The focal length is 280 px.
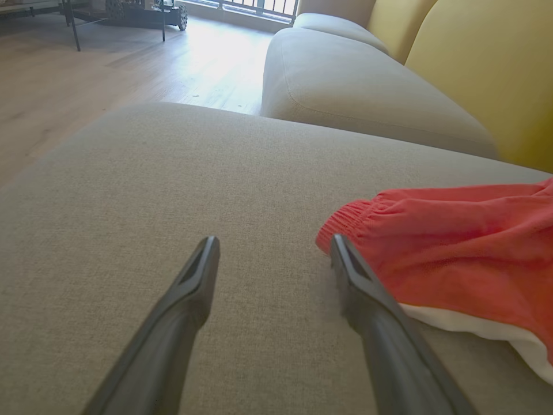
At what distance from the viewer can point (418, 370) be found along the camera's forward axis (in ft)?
0.19

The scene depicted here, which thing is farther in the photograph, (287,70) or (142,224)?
(287,70)

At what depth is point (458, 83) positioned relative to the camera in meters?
1.00

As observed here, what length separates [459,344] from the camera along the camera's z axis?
0.18 metres

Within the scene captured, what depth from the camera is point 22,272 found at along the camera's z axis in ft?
0.57

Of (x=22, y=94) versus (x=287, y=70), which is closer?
(x=287, y=70)

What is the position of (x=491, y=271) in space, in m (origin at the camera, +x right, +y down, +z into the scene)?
(0.145, 0.043, 0.186)

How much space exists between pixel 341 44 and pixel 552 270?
1.28 meters

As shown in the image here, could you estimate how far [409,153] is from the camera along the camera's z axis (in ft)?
1.31

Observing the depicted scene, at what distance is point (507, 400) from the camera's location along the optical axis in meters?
0.16

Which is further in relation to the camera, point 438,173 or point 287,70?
point 287,70

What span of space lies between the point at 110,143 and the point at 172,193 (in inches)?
4.89

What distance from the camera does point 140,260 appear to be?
191mm

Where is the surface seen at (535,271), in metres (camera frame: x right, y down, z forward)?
(0.186, 0.046, 0.196)

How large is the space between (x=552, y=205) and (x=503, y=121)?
683 mm

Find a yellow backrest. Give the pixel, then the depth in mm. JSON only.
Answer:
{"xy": [538, 75], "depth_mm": 672}

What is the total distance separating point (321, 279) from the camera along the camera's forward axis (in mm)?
202

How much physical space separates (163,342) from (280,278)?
13.8 centimetres
